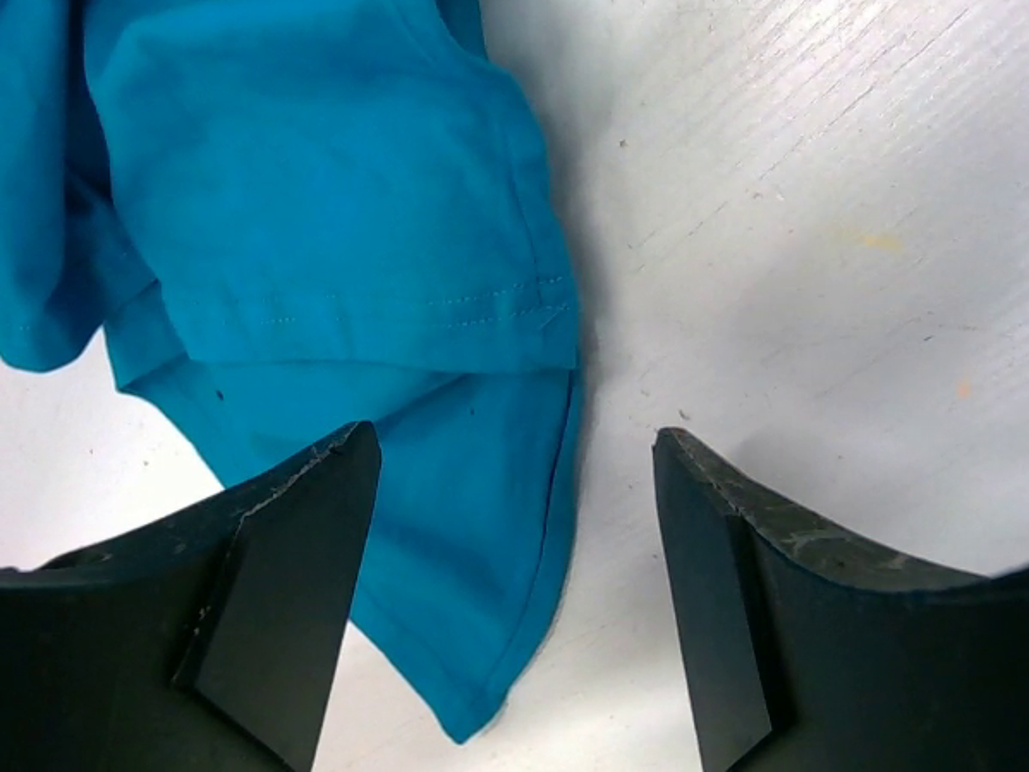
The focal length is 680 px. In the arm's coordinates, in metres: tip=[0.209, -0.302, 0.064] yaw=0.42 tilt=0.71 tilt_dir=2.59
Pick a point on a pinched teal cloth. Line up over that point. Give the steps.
Pinched teal cloth: pixel (272, 162)
Spot straight below the gripper: (585, 384)
Error right in the picture: about -0.088 m
Error up in the picture: about 0.059 m
Picture right, in the arm's axes = (cos(yaw), sin(yaw)) = (cos(0.42), sin(0.42)) = (0.913, 0.408)
Picture up, in the arm's axes = (-sin(yaw), cos(yaw)) = (-0.408, 0.913)
Move = error right * picture right + error up * picture up = -0.088 * (0.913, 0.408) + 0.059 * (-0.408, 0.913) = (-0.104, 0.018) m
Target = tip + move = (0.209, -0.302) + (-0.104, 0.018) = (0.105, -0.284) m
Distance to move = sqrt((-0.104)^2 + 0.018^2) = 0.106 m
Lined up already (within 0.02 m)? 0.106 >= 0.02, so no
